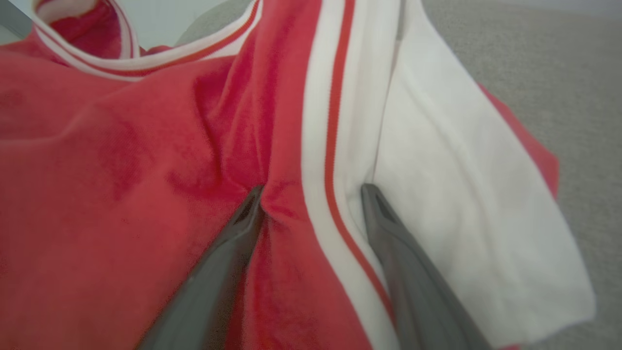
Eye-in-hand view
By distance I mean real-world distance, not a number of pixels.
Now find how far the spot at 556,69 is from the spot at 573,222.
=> 9.0 centimetres
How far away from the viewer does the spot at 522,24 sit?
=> 13.6 centimetres
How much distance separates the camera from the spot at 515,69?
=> 12.1 centimetres
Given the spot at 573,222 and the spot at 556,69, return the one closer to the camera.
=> the spot at 573,222
